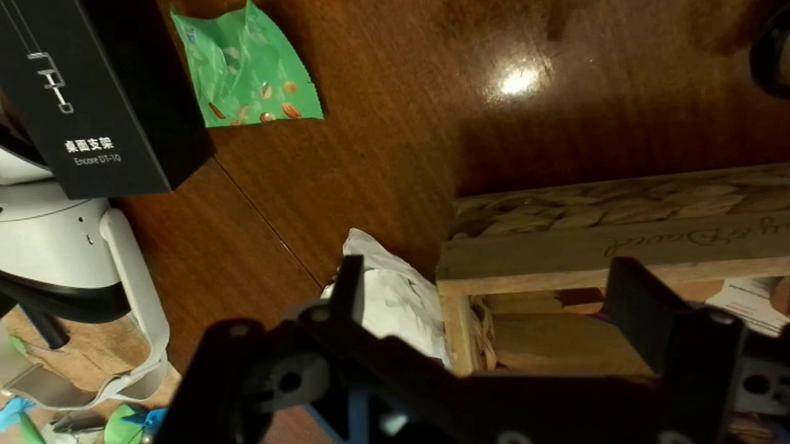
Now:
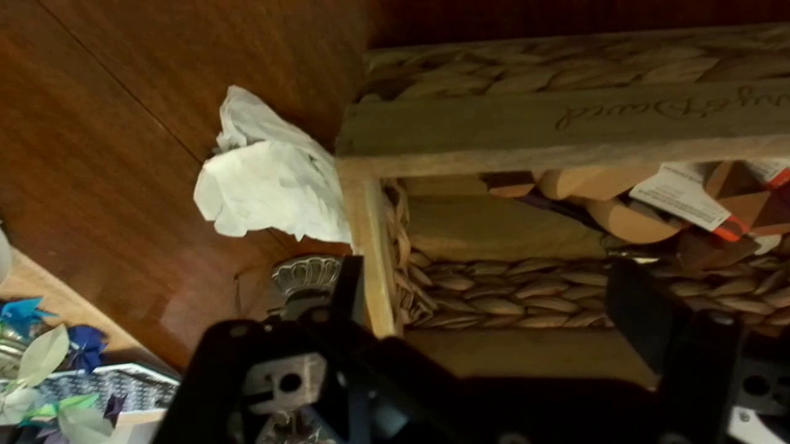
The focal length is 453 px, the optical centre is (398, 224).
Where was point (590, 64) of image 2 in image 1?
[633, 204]
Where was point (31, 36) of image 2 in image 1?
[220, 200]
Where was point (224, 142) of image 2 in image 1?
hidden
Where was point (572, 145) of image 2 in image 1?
hidden
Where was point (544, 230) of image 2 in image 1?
[623, 346]
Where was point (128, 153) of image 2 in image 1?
[269, 281]
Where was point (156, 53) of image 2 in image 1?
[301, 208]
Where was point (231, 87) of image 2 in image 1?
[351, 229]
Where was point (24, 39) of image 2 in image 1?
[215, 202]
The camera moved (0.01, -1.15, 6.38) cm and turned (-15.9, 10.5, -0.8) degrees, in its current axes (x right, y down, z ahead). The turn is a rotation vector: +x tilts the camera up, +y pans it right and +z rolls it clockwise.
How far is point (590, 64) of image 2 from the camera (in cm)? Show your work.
Match in image 1: (633, 204)
Lens distortion: small
With the camera's turn undone = (633, 204) rotated by (15.9, -10.5, 0.8) degrees = (545, 82)
Disparity in x = 545 - 590 = -45 px
Pixels from centre = 545 - 398 = 147 px
Depth = (focal length * move right - pixels from centre * move ahead) / disparity = (453 * 0.01 - 147 * 6.38) / (-45) = (4.53 - 937.86) / (-45) = -933.33 / (-45) = 20.7 cm
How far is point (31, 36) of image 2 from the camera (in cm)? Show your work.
Match in image 1: (220, 200)
Lens distortion: small
With the camera's turn undone = (220, 200) rotated by (15.9, -10.5, 0.8) degrees = (102, 55)
Disparity in x = 102 - 31 = 71 px
Pixels from centre = 102 - 398 = -296 px
Depth = (focal length * move right - pixels from centre * move ahead) / disparity = (453 * 0.01 - (-296) * 6.38) / 71 = (4.53 - (-1888.48)) / 71 = 1893.01 / 71 = 26.7 cm
